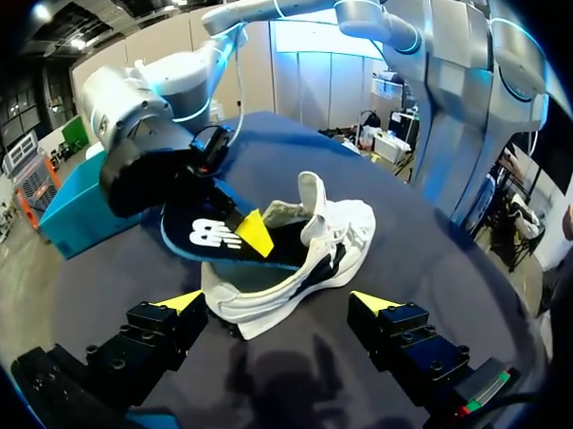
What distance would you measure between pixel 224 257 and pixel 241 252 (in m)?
0.02

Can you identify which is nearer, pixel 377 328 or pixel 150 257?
pixel 377 328

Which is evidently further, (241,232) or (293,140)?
(293,140)

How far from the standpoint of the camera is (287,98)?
81.53 inches

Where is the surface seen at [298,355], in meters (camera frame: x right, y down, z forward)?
(0.017, 0.174, 0.203)

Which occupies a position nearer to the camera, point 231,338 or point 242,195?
point 231,338

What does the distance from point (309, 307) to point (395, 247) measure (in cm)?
19.1

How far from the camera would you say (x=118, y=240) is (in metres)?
0.34

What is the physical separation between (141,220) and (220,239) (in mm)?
374

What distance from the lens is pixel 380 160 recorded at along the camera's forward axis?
2.21 meters

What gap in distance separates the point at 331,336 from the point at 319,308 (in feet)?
0.15

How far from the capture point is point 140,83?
15.6 centimetres

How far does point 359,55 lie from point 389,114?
4.251ft

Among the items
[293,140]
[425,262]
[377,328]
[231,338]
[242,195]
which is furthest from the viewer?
[293,140]

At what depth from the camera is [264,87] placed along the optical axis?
1.88m

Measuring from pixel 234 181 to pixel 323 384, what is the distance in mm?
463

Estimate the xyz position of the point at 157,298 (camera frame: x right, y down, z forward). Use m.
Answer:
(-0.206, 0.135, 0.253)

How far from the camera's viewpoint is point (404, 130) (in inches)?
80.28

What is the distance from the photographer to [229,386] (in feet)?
0.55

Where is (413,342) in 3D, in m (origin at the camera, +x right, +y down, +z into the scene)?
(0.045, 0.044, 0.049)

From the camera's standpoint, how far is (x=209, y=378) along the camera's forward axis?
0.17 m

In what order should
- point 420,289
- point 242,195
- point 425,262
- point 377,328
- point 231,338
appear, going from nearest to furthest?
point 377,328 < point 231,338 < point 420,289 < point 425,262 < point 242,195

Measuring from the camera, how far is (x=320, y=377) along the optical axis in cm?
17.9
